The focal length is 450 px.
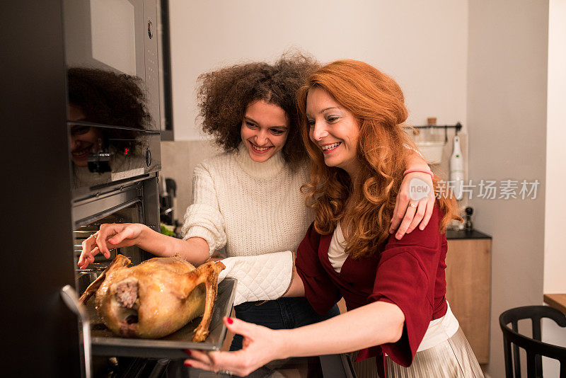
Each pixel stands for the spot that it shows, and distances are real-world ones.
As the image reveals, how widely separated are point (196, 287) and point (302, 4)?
248 cm

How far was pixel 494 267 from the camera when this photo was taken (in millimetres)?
2500

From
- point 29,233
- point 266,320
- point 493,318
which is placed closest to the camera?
point 29,233

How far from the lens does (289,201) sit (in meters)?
1.42

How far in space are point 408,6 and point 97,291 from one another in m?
2.70

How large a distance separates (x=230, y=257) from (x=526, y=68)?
5.69 ft

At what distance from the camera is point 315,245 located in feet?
4.28

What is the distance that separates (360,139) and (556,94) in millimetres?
1333

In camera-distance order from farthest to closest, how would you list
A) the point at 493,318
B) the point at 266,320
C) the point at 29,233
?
1. the point at 493,318
2. the point at 266,320
3. the point at 29,233

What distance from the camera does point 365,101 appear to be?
1.11 m

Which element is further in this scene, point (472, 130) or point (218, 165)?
point (472, 130)

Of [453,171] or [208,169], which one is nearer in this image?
[208,169]

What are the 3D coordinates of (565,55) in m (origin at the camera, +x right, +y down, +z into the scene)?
(1.23, -0.58, 1.95)

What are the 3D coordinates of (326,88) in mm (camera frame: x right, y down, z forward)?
(109, -252, 1116)

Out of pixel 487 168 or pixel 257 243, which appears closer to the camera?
pixel 257 243

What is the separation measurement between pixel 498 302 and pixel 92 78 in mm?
2485

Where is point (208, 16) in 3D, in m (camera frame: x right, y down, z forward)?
(-0.46, -1.07, 2.77)

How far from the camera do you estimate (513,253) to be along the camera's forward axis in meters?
2.29

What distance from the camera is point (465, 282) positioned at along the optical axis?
8.38ft

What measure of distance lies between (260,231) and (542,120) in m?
1.46

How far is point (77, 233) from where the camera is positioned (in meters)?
0.91

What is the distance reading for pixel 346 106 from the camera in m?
1.11

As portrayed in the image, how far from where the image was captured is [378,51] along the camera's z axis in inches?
111
